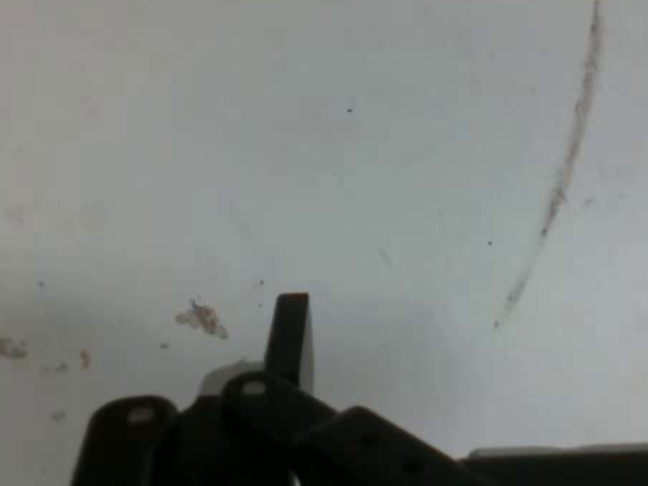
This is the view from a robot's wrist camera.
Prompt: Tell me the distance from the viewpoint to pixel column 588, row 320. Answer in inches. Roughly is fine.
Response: Looks like 13 inches.

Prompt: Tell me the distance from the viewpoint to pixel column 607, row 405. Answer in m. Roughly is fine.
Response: About 0.33 meters.

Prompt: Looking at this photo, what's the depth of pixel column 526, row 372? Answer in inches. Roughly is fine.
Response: Around 13 inches.

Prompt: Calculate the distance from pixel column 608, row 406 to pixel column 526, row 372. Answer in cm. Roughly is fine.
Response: Somewhere around 3 centimeters.

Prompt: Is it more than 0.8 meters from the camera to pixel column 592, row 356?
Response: Nope

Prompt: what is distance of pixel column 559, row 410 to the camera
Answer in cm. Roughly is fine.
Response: About 33 centimeters.

